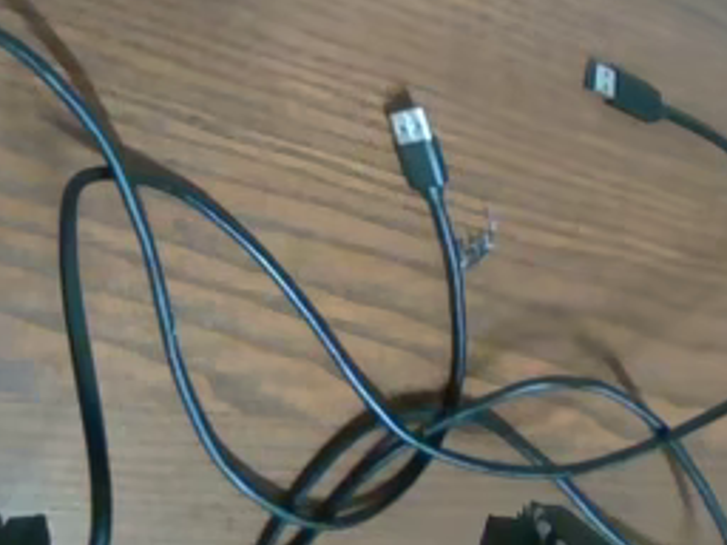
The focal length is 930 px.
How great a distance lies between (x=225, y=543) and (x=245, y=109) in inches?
5.68

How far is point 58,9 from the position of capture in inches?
10.63

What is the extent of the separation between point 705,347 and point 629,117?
11.2 centimetres

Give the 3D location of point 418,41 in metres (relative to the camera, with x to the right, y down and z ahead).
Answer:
(0.020, -0.087, 0.345)

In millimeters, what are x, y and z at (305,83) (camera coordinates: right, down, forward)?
(-21, -66, 319)

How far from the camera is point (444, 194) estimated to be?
353 mm

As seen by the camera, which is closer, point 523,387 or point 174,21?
point 174,21

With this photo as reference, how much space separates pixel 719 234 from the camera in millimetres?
442

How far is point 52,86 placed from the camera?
265 millimetres

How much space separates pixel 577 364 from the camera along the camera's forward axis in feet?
1.290

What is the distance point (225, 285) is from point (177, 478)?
64mm

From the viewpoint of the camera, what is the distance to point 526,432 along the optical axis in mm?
377

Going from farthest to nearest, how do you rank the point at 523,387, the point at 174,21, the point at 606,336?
the point at 606,336 > the point at 523,387 > the point at 174,21

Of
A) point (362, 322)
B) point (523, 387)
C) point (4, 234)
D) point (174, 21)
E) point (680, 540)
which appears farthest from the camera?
point (680, 540)

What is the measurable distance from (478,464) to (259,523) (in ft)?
0.288

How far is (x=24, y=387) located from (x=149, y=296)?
4.7 centimetres

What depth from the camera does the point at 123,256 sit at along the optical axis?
11.15 inches

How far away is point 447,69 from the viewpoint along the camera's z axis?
0.353 meters

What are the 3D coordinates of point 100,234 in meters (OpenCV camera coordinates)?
(-0.082, -0.012, 0.279)

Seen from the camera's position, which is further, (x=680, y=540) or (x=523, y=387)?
(x=680, y=540)

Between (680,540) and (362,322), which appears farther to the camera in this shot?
(680,540)

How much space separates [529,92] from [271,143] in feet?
0.396

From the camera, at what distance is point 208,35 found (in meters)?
0.298
